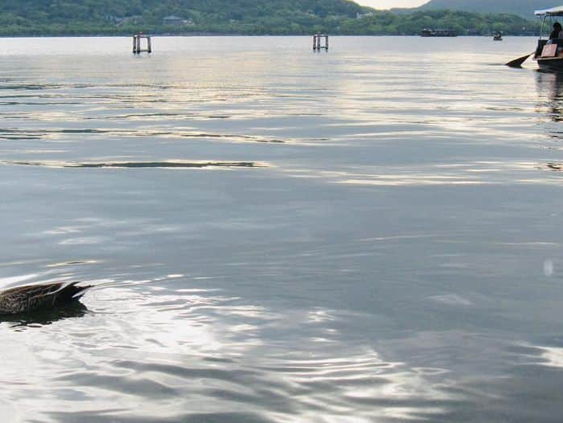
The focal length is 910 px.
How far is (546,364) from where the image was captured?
941 cm

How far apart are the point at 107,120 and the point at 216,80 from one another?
105 feet

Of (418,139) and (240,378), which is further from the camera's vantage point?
(418,139)

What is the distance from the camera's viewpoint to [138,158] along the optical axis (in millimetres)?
25269

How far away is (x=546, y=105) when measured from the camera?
43.4m

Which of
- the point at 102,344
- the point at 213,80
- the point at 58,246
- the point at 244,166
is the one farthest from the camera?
the point at 213,80

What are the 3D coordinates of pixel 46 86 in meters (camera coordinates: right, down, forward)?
(-15.60, -8.29, 60.00)

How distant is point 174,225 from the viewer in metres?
16.3

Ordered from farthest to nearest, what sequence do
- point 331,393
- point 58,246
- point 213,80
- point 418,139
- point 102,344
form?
point 213,80, point 418,139, point 58,246, point 102,344, point 331,393

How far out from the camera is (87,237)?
15402 mm

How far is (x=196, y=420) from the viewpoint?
26.4 feet

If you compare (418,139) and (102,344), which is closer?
(102,344)

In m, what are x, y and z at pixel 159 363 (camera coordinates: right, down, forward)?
(-1.26, 1.57, 9.44)

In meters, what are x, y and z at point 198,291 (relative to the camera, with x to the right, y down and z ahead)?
(-1.10, 1.06, 12.03)

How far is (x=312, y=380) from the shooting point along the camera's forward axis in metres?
8.94

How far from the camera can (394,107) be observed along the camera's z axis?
43.5 meters

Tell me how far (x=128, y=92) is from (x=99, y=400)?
46.4m

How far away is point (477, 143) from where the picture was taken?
29.1m

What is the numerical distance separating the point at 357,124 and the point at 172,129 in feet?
23.8

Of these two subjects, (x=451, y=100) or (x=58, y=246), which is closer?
(x=58, y=246)

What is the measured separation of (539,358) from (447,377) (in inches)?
47.2

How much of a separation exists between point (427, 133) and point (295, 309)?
21.5 metres

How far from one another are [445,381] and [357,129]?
24.5m
